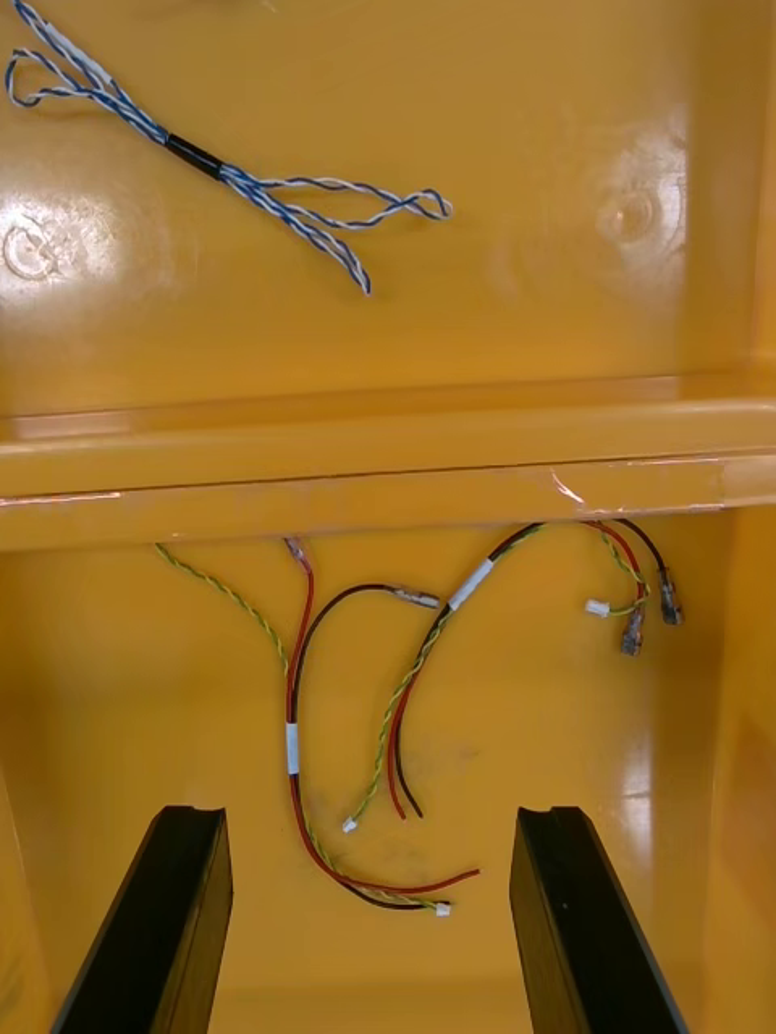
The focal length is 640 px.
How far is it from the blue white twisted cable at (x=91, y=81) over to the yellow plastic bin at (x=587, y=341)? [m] 0.188 m.
